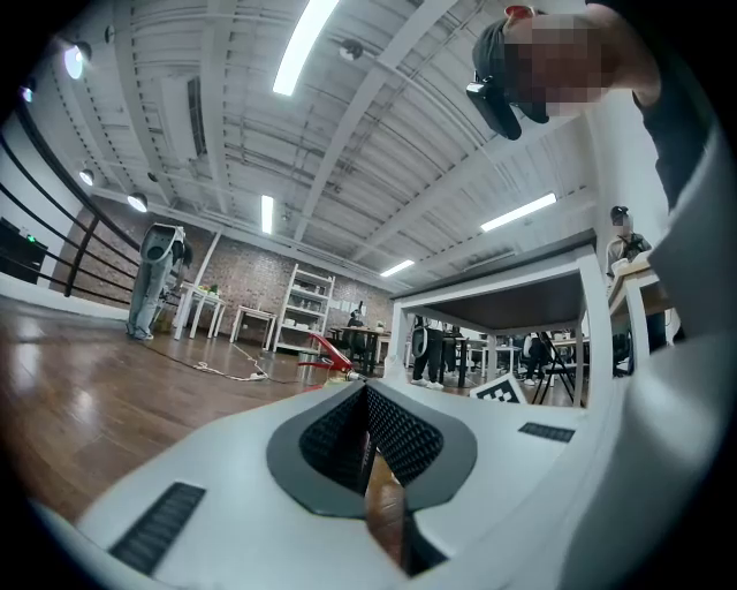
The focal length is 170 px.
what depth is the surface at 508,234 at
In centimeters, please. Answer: Roughly 283.2 centimeters.
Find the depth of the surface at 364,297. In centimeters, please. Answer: Roughly 543.0 centimeters.
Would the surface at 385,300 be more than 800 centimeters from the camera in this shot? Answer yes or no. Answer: No.
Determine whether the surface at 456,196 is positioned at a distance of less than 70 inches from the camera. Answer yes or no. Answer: No.
